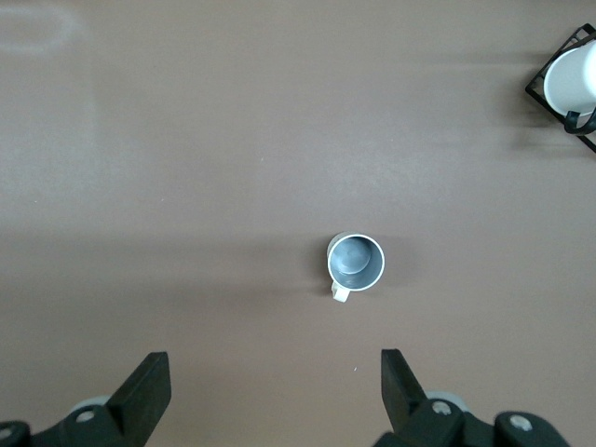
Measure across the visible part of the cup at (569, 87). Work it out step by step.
True span ≈ 11.0 cm
Edge pixels: (569, 50), (569, 132)
Span in pixels = 132 − 50 = 82 px
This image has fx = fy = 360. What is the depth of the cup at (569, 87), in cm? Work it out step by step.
Depth = focal length × true span / span in pixels = 360 × 11.0 / 82 = 48.3 cm
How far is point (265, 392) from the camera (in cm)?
64.7
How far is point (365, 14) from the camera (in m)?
0.58
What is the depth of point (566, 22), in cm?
57.1
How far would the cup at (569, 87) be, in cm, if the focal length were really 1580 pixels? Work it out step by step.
Depth = focal length × true span / span in pixels = 1580 × 11.0 / 82 = 212.0 cm
